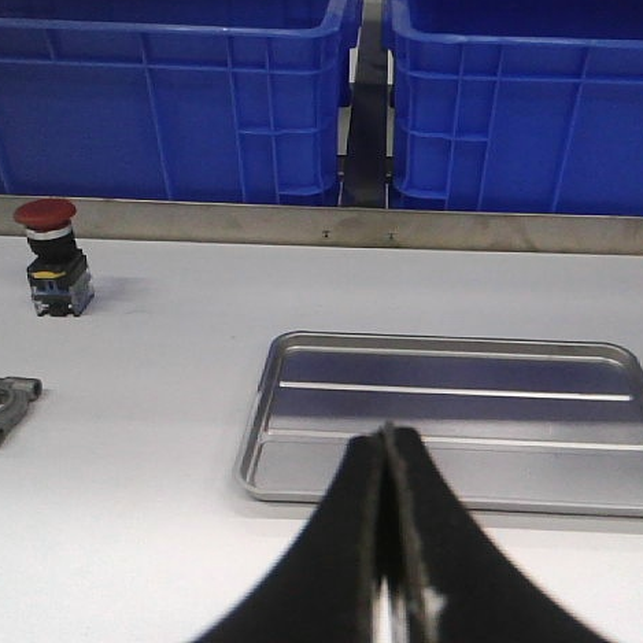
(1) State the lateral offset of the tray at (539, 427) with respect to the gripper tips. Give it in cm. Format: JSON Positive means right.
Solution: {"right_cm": 9.1}
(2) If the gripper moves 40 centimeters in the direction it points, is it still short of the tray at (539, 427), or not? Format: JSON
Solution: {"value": false}
